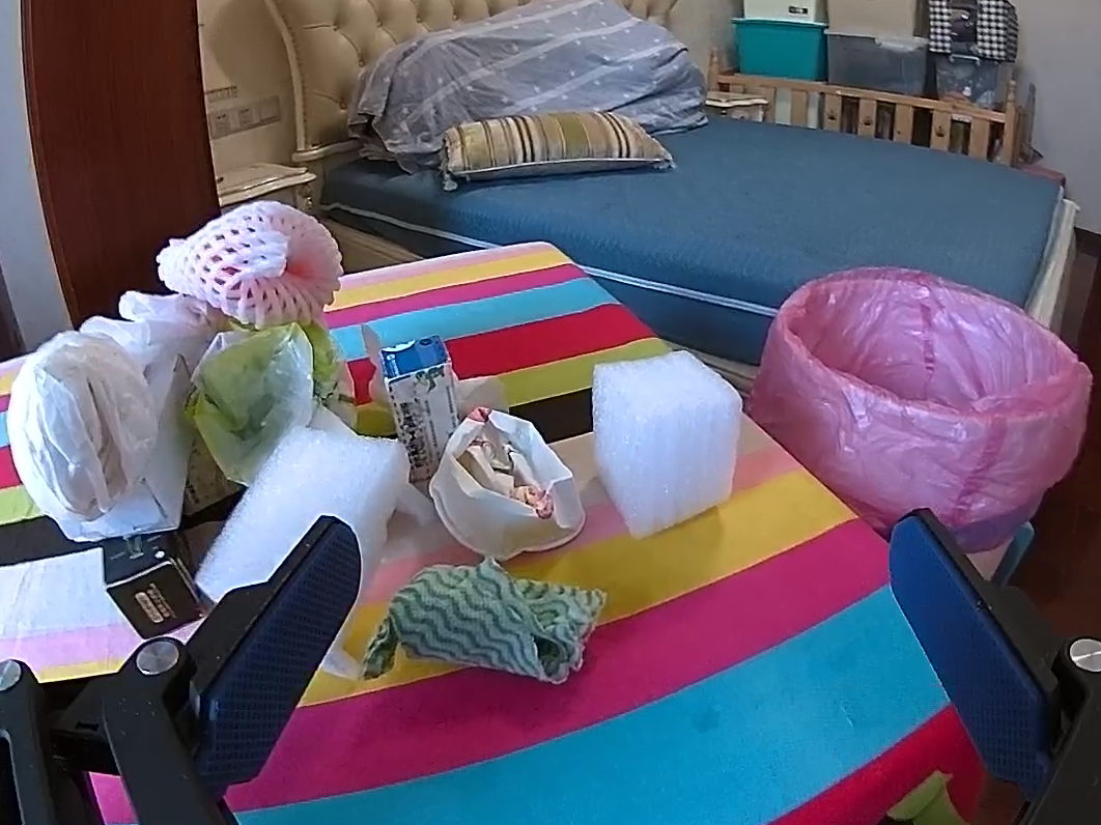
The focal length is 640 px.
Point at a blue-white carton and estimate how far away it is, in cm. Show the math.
Pixel: (421, 401)
Edge pixels: (392, 418), (456, 402)
Apparent size = sqrt((456 - 392)**2 + (418 - 402)**2) = 66 px
True size ~ 3.0 cm
Distance = focal length * true size / apparent size = 640 * 3.0 / 66 = 29.1 cm
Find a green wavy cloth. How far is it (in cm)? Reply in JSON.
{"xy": [488, 619], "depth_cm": 19.7}
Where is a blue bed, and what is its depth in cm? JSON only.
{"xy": [727, 209], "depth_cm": 122.3}
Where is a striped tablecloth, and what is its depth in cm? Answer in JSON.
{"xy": [623, 790], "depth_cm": 16.6}
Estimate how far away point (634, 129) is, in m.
1.516
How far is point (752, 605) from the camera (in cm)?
23.5
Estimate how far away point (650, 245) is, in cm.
108.3
